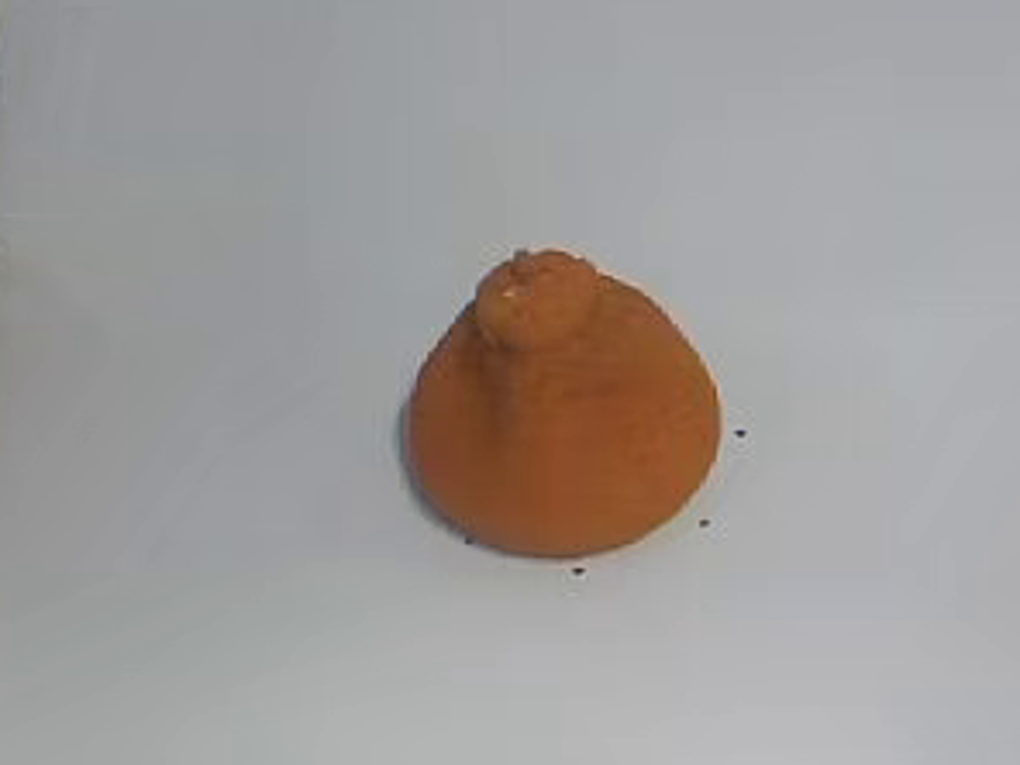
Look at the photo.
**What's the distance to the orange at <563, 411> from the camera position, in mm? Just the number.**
543

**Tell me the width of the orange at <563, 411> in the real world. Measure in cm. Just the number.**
9.5

